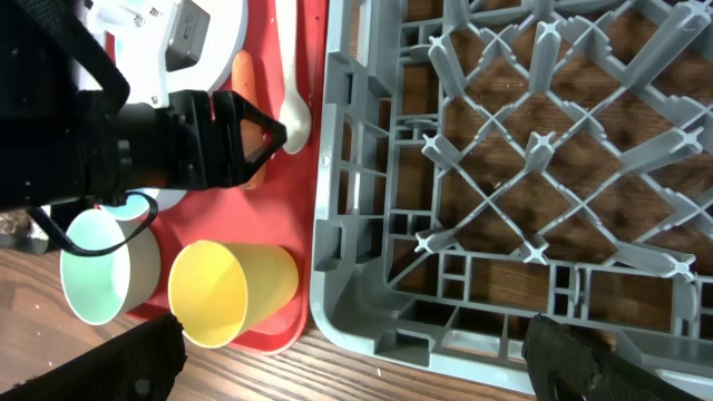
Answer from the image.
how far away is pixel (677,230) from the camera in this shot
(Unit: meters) The camera is 0.214 m from pixel (677,230).
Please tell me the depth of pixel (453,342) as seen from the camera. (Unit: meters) Close to 0.196 m.
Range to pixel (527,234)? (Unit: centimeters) Maybe 24.7 cm.
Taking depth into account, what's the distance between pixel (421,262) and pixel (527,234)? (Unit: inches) About 3.0 in, straight-line.
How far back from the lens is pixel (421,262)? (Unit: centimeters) The depth is 27.0 cm.
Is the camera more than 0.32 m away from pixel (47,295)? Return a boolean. True
